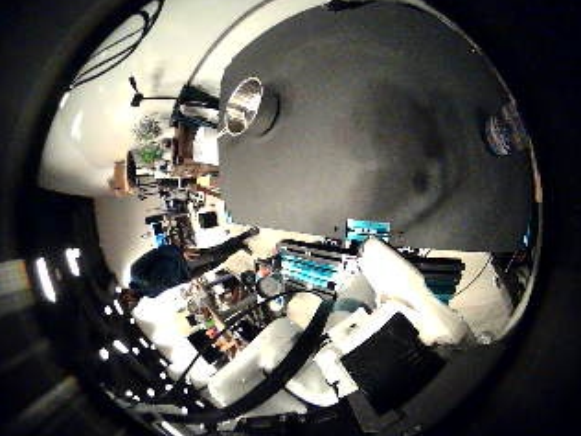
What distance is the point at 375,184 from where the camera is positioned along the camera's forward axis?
25.3 centimetres

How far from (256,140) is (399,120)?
0.406 m

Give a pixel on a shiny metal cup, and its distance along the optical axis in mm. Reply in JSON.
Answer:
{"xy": [243, 103], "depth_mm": 373}

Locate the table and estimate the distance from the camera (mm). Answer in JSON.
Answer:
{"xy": [383, 126], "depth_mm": 216}

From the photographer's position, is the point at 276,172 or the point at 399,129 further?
the point at 276,172

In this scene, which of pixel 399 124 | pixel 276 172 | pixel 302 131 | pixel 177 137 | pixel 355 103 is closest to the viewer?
pixel 399 124

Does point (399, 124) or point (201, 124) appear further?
point (201, 124)

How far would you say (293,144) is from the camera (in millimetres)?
348

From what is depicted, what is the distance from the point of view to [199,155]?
1.028 meters

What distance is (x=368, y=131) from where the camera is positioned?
0.236 meters

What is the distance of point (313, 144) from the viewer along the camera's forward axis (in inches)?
12.40

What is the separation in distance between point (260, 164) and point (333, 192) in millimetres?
257

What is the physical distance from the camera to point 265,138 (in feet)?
1.317

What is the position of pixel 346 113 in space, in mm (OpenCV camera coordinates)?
(124, -229, 252)

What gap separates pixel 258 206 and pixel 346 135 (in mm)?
337

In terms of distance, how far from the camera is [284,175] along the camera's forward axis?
1.260ft

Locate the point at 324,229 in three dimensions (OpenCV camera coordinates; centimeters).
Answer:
(8.2, 2.7, 34.0)

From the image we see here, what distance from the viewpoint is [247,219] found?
1.703ft

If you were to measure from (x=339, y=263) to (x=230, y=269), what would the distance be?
2.707 metres
